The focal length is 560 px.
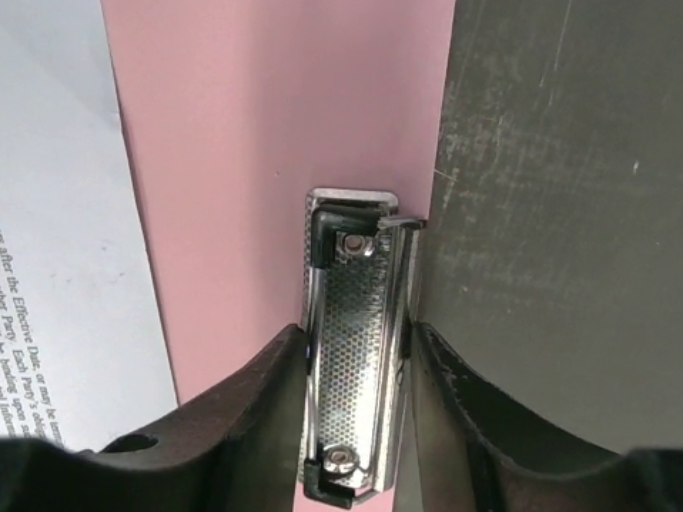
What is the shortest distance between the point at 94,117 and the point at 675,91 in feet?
0.445

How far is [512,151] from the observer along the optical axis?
134 millimetres

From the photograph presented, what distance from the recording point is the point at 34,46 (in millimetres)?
124

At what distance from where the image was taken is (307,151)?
0.134 m

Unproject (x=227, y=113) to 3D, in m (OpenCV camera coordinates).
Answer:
(-0.026, -0.033, 0.130)

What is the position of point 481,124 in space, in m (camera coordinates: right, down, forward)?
(0.033, -0.031, 0.131)

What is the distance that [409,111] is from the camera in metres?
0.130

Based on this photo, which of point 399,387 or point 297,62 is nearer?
point 297,62

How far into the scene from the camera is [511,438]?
7.6 centimetres

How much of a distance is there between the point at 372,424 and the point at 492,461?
9.9 centimetres

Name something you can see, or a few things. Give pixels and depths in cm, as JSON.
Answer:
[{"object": "metal clip", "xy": [351, 284], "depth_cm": 14.2}]

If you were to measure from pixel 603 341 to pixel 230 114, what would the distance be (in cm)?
12.0

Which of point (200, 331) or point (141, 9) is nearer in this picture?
point (141, 9)

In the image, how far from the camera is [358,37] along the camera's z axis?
12.3 centimetres

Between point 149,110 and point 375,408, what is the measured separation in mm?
97

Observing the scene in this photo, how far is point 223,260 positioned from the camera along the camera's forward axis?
146mm

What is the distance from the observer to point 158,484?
44 millimetres
